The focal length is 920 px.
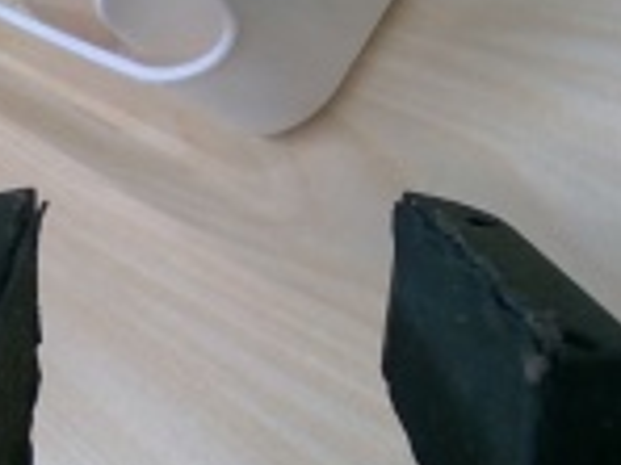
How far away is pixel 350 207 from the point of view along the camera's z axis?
224 mm

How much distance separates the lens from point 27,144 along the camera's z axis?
275 mm

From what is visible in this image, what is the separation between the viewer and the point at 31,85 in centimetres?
28.3

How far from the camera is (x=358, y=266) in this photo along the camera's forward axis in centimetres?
21.8

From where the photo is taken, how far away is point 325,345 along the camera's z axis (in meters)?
0.21

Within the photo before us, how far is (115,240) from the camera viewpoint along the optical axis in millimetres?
248

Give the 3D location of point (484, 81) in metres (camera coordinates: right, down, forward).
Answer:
(0.039, -0.035, 0.220)

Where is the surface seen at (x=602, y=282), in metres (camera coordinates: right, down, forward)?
(0.056, 0.010, 0.196)

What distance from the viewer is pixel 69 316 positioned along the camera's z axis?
247 millimetres

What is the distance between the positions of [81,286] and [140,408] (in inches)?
1.61

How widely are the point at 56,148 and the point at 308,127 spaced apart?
0.08m

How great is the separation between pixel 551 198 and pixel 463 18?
51 mm

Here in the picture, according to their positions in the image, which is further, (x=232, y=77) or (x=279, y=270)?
(x=279, y=270)

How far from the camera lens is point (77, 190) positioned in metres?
0.26

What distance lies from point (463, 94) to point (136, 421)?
0.11 m

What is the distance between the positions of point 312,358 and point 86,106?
0.11 metres

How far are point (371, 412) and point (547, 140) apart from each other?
70mm

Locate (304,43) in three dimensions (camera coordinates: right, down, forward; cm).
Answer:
(-0.2, -4.2, 20.5)

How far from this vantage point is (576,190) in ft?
0.67
